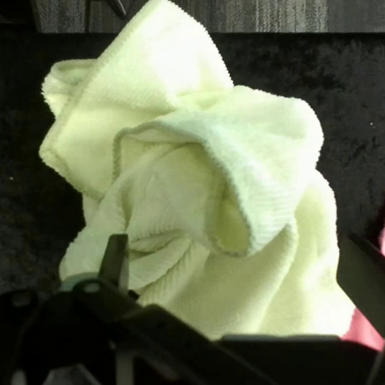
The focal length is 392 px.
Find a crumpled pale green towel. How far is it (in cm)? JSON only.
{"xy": [191, 161], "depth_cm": 17.3}
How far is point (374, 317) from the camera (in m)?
0.134
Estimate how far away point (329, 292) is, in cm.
18.4
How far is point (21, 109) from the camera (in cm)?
22.1
